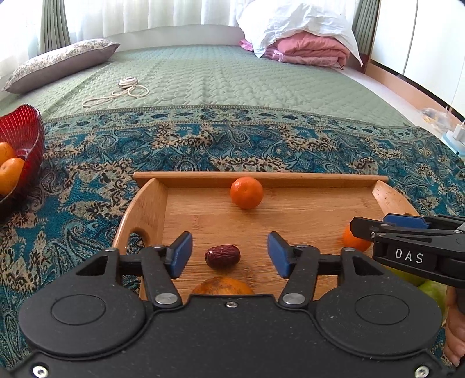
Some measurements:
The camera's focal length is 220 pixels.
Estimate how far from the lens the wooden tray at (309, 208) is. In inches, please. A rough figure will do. about 10 inches
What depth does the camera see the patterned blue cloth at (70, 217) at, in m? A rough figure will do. about 0.21 meters
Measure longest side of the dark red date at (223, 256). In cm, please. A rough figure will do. about 3 centimeters
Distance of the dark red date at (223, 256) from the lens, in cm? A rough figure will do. about 18 centimeters
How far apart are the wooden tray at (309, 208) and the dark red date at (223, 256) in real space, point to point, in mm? about 128 millimeters
